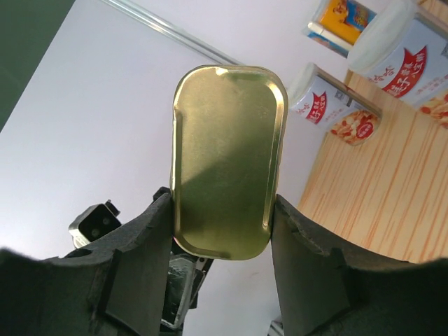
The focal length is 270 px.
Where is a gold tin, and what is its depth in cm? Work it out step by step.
Location: (231, 108)
Edge pixels: (225, 259), (232, 65)
Size in pixels = sqrt((232 - 225)^2 + (259 - 65)^2) = 194 px
Real size: about 9.1 cm
Distance = focal length * real size / size in pixels = 270 * 9.1 / 194 = 12.7 cm
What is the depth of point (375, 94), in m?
0.406
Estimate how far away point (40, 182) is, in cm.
73.3
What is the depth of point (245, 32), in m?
0.771
